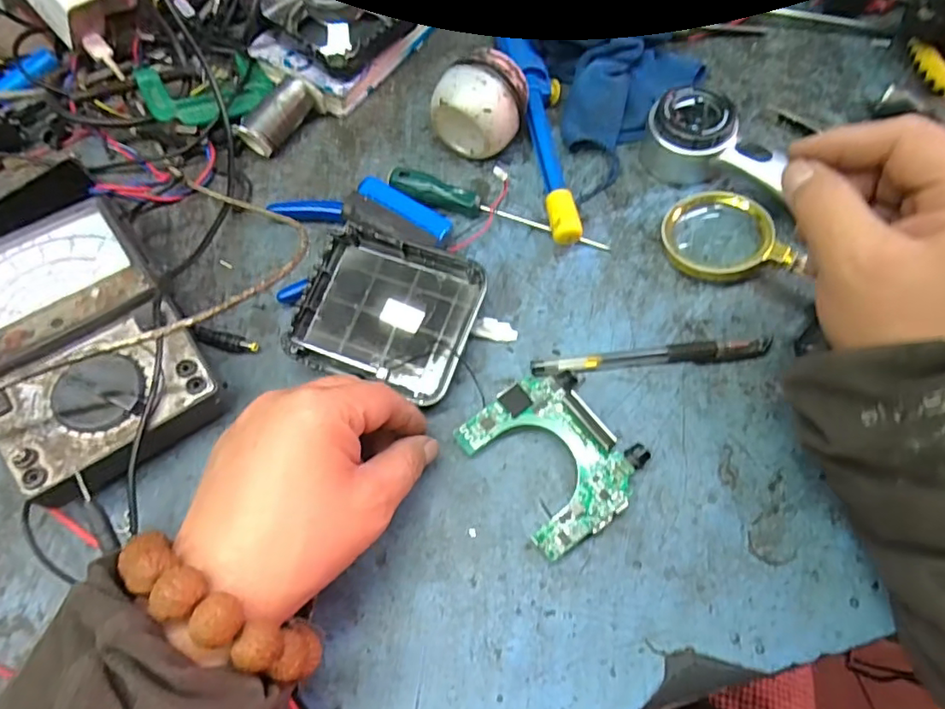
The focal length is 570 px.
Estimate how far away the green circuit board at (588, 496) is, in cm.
32.2
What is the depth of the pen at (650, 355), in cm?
35.2
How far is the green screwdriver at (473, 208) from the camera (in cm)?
40.0
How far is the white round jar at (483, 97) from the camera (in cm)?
40.9
